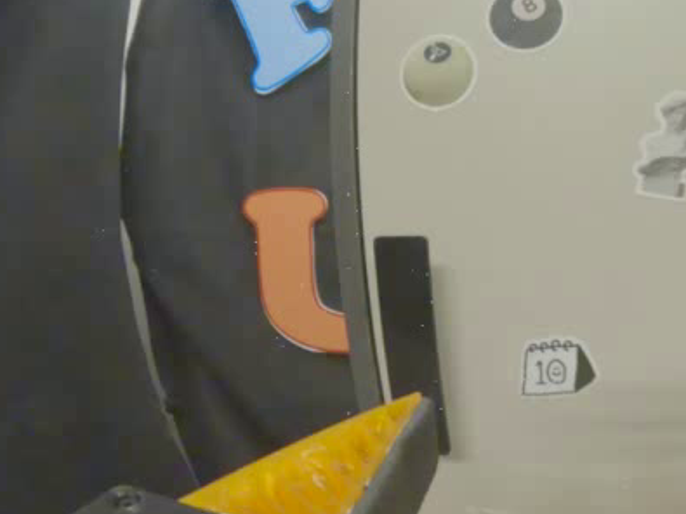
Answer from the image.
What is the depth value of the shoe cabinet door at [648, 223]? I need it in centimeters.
Roughly 25.1 cm.

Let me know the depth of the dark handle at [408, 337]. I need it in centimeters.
30.3 cm.

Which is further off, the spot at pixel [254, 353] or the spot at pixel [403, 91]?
The spot at pixel [254, 353] is farther.

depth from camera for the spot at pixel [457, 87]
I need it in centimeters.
The camera is 28.4 cm from the spot at pixel [457, 87].

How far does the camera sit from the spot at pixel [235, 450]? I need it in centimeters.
Maybe 104.9 cm.

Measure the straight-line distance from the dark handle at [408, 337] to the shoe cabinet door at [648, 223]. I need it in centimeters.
Roughly 14.4 cm.

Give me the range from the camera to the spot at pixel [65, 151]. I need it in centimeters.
96.0 cm or so.

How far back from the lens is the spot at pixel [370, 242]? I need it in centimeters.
The camera is 32.1 cm from the spot at pixel [370, 242].

